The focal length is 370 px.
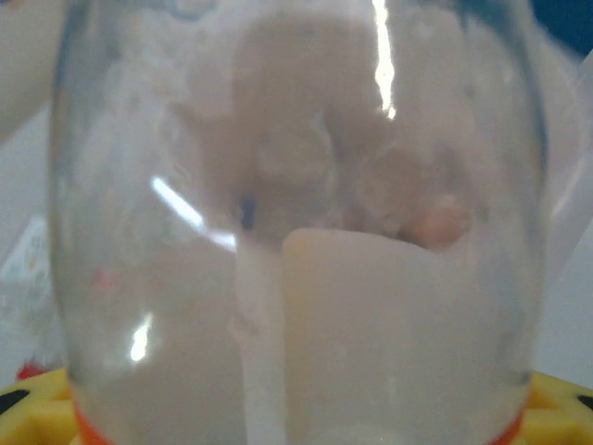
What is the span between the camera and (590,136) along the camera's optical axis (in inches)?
18.27

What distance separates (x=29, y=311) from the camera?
439mm

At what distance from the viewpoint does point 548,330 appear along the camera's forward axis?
43.6 centimetres

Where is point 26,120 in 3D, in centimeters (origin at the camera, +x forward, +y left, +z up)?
(69.4, 51.7, 19.7)

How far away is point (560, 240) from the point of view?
49.3 cm

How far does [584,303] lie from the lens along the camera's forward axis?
45.0 cm

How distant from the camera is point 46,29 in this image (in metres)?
0.668

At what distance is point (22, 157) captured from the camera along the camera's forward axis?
0.601 metres

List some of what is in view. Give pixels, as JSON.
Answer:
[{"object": "clear bottle", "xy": [296, 212]}]

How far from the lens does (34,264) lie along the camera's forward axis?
17.71 inches

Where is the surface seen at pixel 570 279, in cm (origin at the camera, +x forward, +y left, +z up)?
(46.6, -35.6, -7.4)
